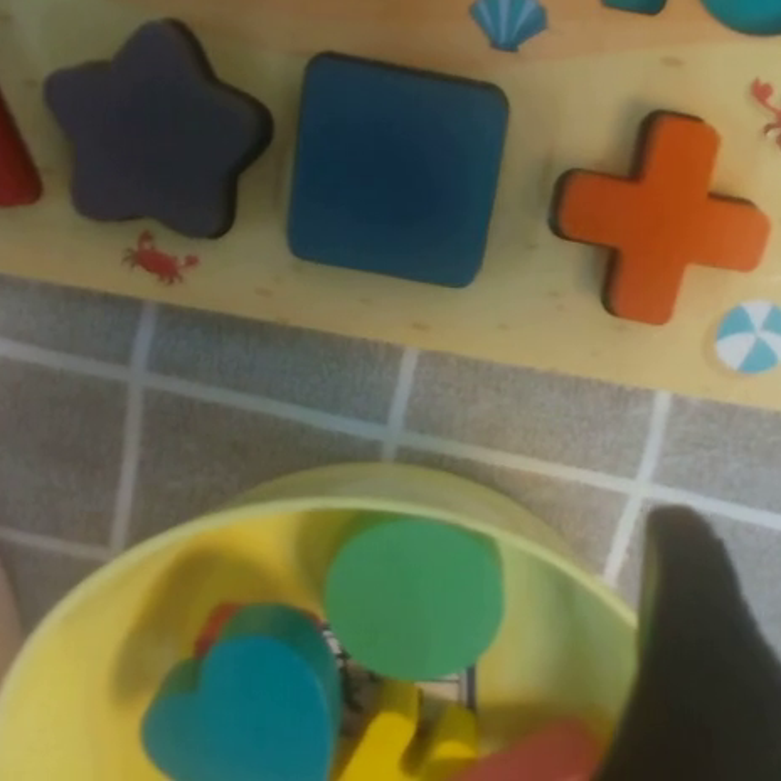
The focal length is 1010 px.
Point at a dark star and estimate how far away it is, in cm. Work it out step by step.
Location: (155, 123)
Edge pixels: (71, 190), (247, 95)
Apparent size = √((247 − 71)² + (190 − 95)²) = 200 px
Actual size ≈ 3.3 cm
Depth = focal length × actual size ÷ apparent size = 1010 × 3.3 ÷ 200 = 16.7 cm
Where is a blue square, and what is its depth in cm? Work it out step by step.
Location: (396, 167)
Edge pixels: (375, 272), (411, 70)
Apparent size = √((411 − 375)² + (272 − 70)²) = 205 px
Actual size ≈ 3.3 cm
Depth = focal length × actual size ÷ apparent size = 1010 × 3.3 ÷ 205 = 16.3 cm
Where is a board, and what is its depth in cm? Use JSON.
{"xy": [448, 318], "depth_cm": 18.3}
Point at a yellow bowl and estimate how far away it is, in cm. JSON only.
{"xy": [514, 529], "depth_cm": 15.7}
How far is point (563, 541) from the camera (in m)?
0.189
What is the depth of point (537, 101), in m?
0.171
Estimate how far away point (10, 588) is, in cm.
20.1
